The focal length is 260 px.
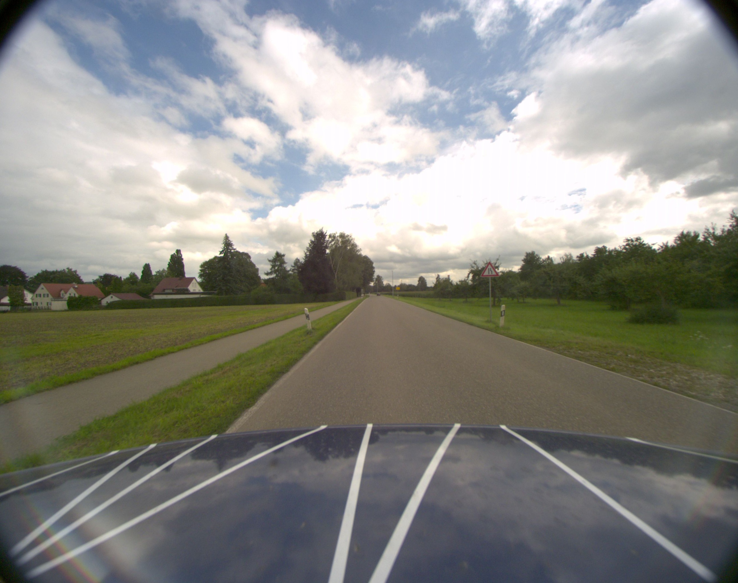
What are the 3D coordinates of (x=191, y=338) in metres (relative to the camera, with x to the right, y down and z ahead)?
(-10.00, 2.46, 14.46)

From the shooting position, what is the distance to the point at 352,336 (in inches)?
390

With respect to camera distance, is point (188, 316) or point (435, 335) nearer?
point (435, 335)

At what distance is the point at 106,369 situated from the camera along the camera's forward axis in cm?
825

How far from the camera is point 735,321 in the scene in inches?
691

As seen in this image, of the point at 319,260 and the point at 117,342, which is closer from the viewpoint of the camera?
the point at 117,342

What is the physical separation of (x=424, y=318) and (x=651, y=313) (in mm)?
13028

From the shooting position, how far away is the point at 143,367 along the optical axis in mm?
8102

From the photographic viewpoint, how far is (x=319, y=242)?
237ft

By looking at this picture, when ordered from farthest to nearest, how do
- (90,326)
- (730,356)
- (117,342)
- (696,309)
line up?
(696,309)
(90,326)
(117,342)
(730,356)

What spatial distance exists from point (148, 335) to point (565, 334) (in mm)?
22705

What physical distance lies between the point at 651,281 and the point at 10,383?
28.2m

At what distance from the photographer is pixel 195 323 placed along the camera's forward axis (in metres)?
24.7

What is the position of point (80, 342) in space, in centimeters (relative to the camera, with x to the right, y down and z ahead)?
(-1756, 289, 1570)

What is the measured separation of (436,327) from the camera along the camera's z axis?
12.0 metres

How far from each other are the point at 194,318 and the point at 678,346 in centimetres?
3752

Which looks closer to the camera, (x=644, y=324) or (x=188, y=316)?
(x=644, y=324)

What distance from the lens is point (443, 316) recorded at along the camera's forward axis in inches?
677

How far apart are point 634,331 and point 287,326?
1897 centimetres

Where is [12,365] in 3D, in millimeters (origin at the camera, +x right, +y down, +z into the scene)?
(-14092, 2810, 10204)

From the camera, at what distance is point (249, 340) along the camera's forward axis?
12225 mm

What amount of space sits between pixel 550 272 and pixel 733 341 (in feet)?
93.8

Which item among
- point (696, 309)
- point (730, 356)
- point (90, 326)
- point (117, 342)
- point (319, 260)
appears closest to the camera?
point (730, 356)
